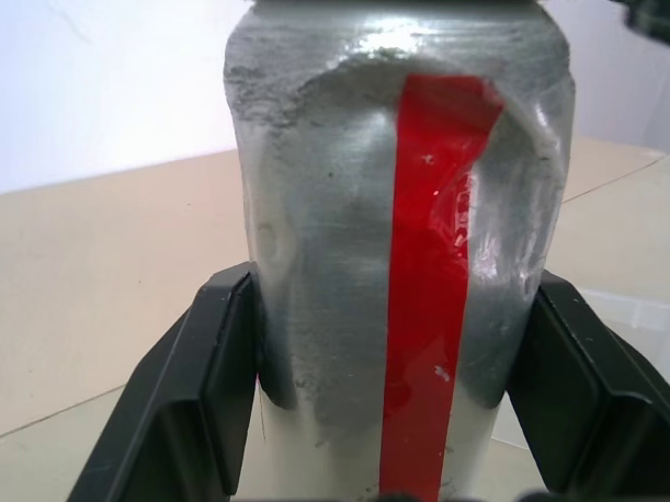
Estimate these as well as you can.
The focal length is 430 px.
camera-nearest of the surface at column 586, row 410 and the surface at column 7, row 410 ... The surface at column 586, row 410
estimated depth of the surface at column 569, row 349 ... 6.6 centimeters
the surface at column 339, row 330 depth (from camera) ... 6.7 centimeters
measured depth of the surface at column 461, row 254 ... 6.1 centimeters
